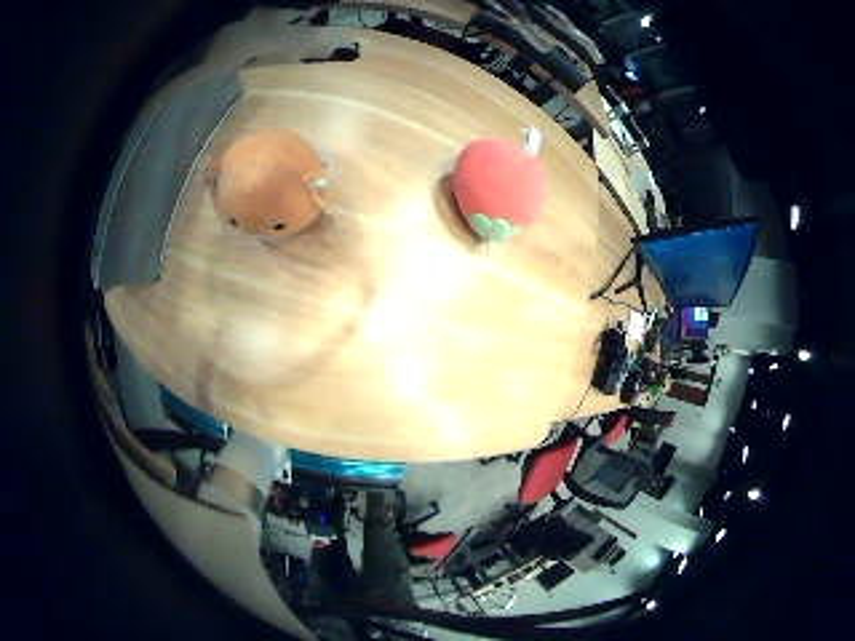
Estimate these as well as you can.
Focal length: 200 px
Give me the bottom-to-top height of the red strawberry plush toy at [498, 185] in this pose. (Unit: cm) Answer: Approx. 9.1cm.
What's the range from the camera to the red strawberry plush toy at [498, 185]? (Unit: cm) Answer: Approx. 19.6cm.
